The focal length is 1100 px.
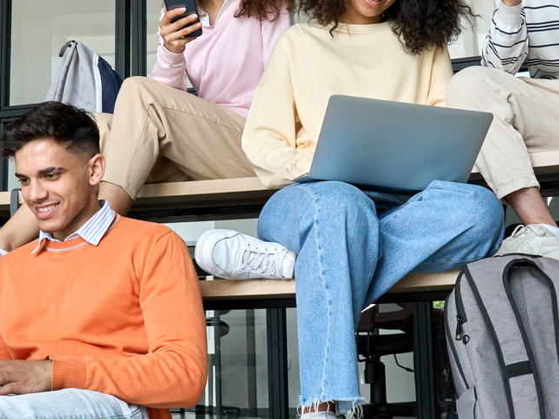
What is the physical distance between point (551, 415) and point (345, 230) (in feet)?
1.57

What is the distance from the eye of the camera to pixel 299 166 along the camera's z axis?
7.38 ft

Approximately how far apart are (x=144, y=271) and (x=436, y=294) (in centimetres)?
65

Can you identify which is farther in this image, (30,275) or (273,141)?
(273,141)

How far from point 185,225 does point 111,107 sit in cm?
52

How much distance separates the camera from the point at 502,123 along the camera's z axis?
7.33 ft

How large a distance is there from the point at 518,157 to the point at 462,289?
1.26 feet

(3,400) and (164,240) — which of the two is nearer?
(3,400)

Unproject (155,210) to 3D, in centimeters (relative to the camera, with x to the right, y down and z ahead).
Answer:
(-31, 0, 277)

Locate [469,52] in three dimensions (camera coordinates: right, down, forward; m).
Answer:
(0.53, -0.44, 3.04)

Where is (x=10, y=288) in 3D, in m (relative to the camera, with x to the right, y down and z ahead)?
(-0.48, 0.14, 1.99)

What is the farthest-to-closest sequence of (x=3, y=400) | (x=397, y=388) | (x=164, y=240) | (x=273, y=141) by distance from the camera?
1. (x=397, y=388)
2. (x=273, y=141)
3. (x=164, y=240)
4. (x=3, y=400)

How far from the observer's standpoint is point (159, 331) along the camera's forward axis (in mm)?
1857

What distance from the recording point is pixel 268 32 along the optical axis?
2741mm

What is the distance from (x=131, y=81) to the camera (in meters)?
2.48

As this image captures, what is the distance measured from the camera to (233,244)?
2.13 meters

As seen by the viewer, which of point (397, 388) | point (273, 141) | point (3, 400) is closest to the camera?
point (3, 400)

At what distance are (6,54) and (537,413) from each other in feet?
7.42

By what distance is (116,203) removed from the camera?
7.80ft

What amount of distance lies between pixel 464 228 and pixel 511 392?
0.36 meters

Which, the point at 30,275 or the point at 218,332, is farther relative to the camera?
the point at 218,332

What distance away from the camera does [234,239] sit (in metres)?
2.14

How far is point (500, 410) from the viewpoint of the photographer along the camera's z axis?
1.84m
